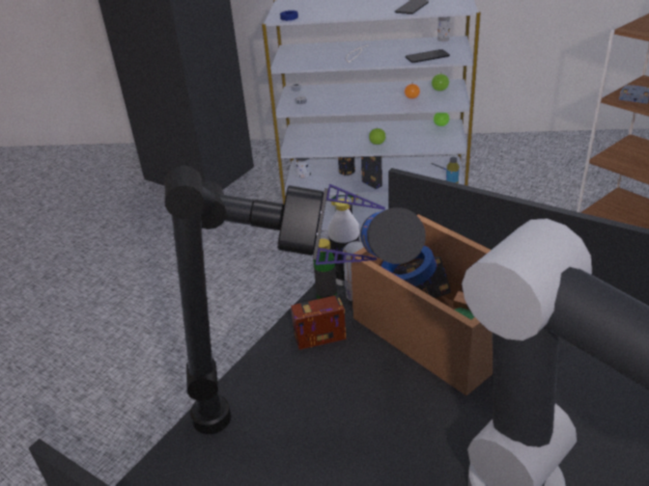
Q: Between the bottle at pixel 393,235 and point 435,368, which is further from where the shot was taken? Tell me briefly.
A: I'd go with point 435,368.
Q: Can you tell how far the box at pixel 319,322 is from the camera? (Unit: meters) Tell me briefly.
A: The depth is 1.31 meters.
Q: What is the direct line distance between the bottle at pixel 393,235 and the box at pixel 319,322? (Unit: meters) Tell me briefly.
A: Close to 0.47 meters.
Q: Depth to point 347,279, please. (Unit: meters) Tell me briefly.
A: About 1.42 meters.
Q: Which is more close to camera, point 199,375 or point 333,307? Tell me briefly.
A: The nearer one is point 199,375.
